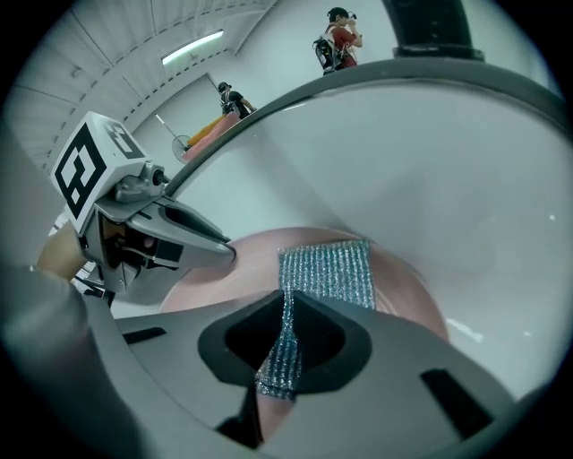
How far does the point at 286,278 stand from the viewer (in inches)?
4.67

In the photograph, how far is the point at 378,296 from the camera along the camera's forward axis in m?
0.10

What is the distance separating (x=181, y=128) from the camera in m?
2.56

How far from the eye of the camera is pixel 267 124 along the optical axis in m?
0.14

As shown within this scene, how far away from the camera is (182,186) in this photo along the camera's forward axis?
6.67 inches

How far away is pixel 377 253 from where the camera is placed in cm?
10.6

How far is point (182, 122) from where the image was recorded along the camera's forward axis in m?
2.49

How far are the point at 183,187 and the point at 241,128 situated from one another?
12.1 cm

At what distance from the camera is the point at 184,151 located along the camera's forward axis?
98.19 inches

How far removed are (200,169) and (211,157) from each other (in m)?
0.03

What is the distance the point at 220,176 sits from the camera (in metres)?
0.18

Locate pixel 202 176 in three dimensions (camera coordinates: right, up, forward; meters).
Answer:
(-0.125, 0.075, 0.175)

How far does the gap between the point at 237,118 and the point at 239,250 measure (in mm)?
1190

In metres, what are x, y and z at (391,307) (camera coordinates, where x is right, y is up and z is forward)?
(0.089, -0.069, 0.087)

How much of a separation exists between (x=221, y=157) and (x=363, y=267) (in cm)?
22.5

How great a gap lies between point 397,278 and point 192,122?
465.0 centimetres

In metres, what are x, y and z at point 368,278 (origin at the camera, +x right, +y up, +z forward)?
(0.071, -0.045, 0.102)
